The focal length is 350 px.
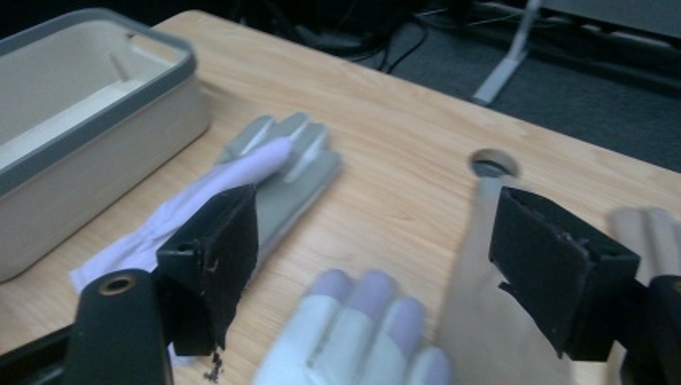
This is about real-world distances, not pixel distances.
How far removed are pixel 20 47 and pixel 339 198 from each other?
0.37 m

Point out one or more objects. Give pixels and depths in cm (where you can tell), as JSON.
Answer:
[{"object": "grey-rimmed beige bin", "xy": [82, 121]}, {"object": "grey palm", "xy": [275, 170], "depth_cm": 29.2}]

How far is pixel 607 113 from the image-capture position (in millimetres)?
1340

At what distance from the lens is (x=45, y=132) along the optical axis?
0.40 meters

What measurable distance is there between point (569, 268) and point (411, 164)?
0.29 m

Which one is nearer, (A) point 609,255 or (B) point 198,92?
(A) point 609,255

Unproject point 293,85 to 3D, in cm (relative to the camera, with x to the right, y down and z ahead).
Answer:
(-6.0, -13.6, 44.5)

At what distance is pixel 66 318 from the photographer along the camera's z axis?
26.2 cm

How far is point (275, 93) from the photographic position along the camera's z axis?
434mm

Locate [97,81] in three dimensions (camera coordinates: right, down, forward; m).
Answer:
(-0.302, -0.138, 0.431)

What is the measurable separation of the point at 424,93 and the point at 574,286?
39.3 centimetres

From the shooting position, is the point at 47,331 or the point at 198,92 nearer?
the point at 47,331

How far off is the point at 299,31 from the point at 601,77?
4.405 ft

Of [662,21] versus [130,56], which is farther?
[662,21]

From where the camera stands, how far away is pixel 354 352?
0.20 meters

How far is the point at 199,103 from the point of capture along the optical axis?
0.36 meters

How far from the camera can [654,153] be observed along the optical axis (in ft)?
3.95

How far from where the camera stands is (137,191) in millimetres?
338
